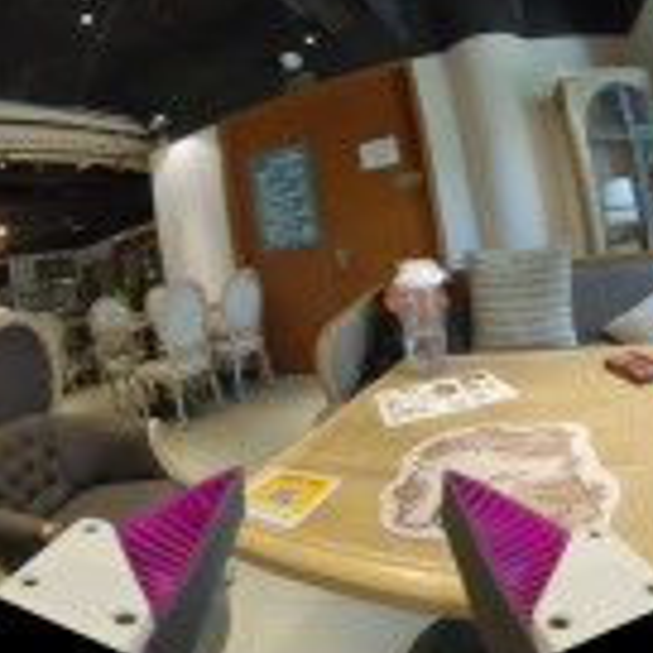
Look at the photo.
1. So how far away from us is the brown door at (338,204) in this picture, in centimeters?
Approximately 330.2 cm.
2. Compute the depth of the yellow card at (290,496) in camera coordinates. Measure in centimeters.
Its depth is about 45.4 cm.
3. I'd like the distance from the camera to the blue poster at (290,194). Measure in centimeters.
Somewhere near 345.3 cm.
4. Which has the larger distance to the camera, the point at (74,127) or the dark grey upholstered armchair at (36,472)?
The point at (74,127), I'd say.
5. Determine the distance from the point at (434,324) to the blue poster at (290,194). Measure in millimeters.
It's about 2953 mm.
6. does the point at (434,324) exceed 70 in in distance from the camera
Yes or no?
no
